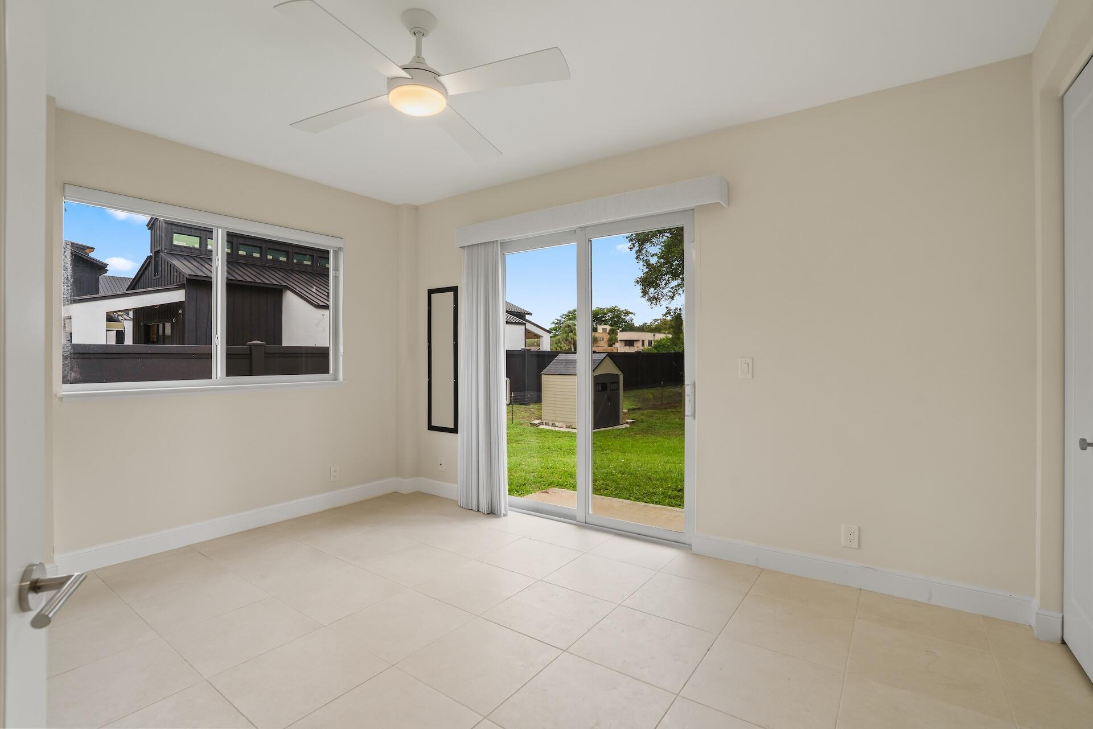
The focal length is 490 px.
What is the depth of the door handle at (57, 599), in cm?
67.1
